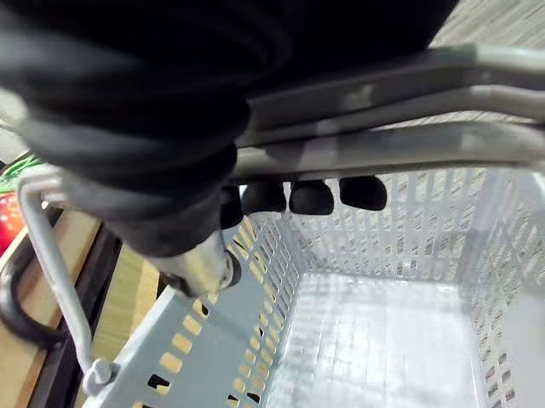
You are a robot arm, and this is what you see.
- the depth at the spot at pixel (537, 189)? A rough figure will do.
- 0.15 metres
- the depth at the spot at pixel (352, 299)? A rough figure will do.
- 0.33 metres
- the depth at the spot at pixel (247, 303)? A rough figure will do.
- 0.26 metres
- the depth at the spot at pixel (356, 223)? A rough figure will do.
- 0.31 metres
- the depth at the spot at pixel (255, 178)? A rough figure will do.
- 0.09 metres
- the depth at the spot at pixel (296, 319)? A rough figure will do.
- 0.34 metres
